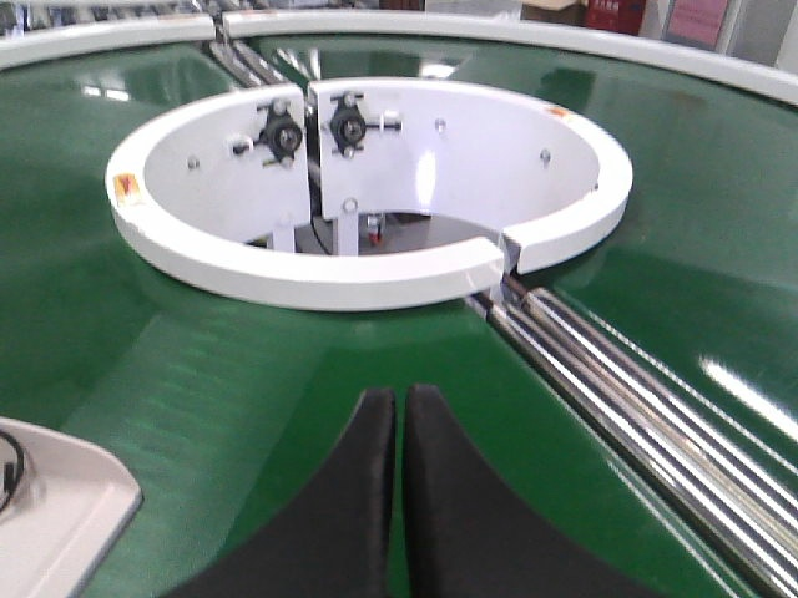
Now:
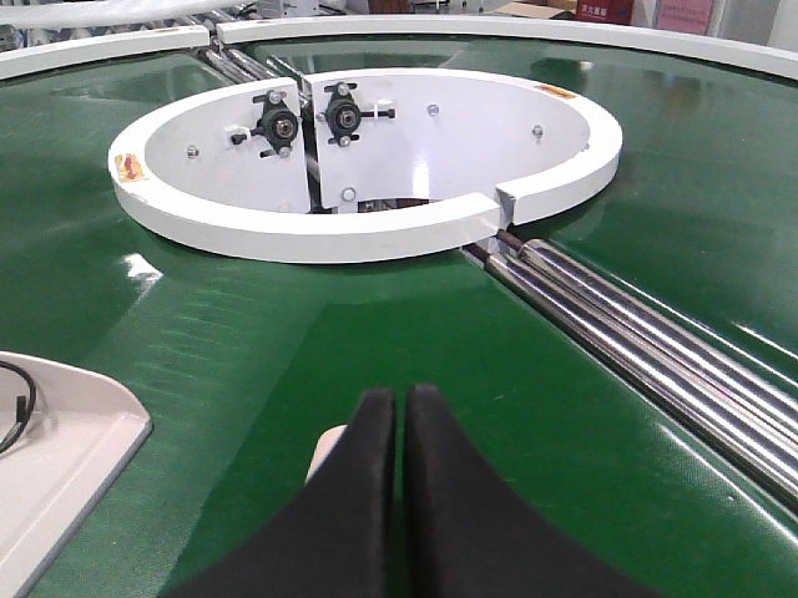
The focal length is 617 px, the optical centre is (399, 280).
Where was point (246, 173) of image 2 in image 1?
[247, 184]
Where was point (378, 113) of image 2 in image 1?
[384, 126]
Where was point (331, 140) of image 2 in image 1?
[334, 150]
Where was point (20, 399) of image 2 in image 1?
[8, 466]
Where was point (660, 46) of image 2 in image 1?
[669, 62]
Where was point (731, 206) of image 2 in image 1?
[738, 258]
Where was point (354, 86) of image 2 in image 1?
[361, 97]
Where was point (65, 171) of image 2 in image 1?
[61, 183]
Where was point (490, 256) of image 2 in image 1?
[493, 304]
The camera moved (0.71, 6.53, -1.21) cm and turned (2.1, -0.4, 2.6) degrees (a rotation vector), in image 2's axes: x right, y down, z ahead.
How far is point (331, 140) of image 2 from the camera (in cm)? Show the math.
Match in image 1: (334, 150)
Lens distortion: small
With the camera's turn undone = (334, 150) rotated by (-2.1, 0.4, -2.6) degrees = (334, 176)
Parallax in y = 176 − 140 = 36 px
Pixels from centre = 176 − 280 = -104 px
Depth = (focal length × move down − pixels from centre × move ahead) / parallax = (617 × 6.53 − (-104) × (-1.21)) / 36 = (4029.01 − 125.84) / 36 = 3903.17 / 36 = 108.4 cm
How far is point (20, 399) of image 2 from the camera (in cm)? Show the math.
Match in image 1: (8, 466)
Lens distortion: small
With the camera's turn undone = (8, 466) rotated by (-2.1, 0.4, -2.6) degrees = (19, 508)
Parallax in y = 508 − 399 = 109 px
Pixels from centre = 508 − 280 = 228 px
Depth = (focal length × move down − pixels from centre × move ahead) / parallax = (617 × 6.53 − 228 × (-1.21)) / 109 = (4029.01 − (-275.88)) / 109 = 4304.89 / 109 = 39.5 cm
